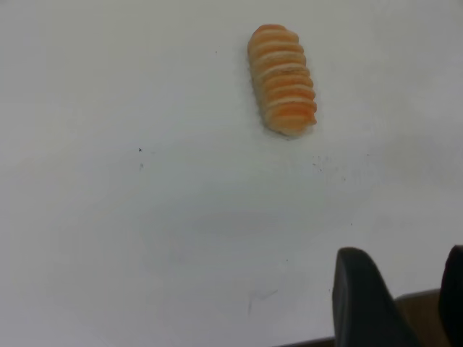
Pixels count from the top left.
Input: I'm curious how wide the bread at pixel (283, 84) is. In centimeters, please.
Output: 6.2
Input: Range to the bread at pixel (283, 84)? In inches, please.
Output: 18.3
